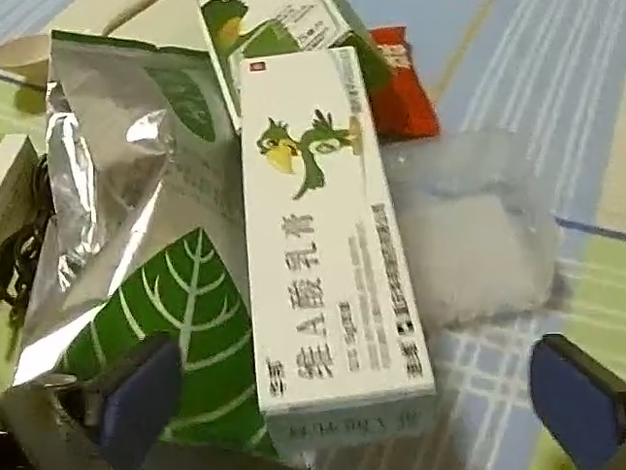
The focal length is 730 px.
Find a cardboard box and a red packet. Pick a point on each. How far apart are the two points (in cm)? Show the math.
Cardboard box: at (343, 365), depth ≈ 15.4 cm
Red packet: at (402, 107), depth ≈ 28.5 cm
Difference in the image plane ≈ 7.1 cm
Depth difference = 28.5 - 15.4 = 13.1 cm
Distance = √(difference in the image plane² + depth difference²) = √(7.1² + 13.1²) = 14.9 cm
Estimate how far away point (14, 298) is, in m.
0.231
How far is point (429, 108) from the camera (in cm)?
29.0
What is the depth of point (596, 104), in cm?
29.7
